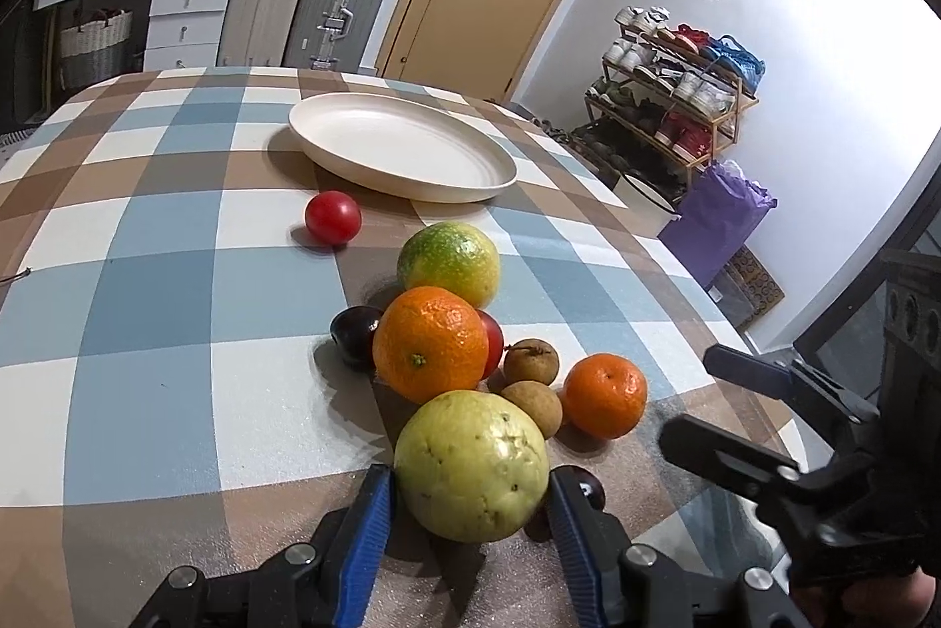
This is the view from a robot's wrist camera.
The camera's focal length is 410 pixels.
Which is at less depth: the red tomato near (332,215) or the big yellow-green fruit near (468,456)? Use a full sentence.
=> Of the red tomato near (332,215) and the big yellow-green fruit near (468,456), the camera is closer to the big yellow-green fruit.
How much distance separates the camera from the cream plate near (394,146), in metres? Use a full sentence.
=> The cream plate near (394,146) appears at a camera distance of 0.31 metres.
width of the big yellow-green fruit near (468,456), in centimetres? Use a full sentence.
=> The span of the big yellow-green fruit near (468,456) from edge to edge is 4 centimetres.
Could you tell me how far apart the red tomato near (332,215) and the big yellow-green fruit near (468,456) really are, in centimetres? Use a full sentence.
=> Measured point to point, the red tomato near (332,215) and the big yellow-green fruit near (468,456) are 15 centimetres apart.
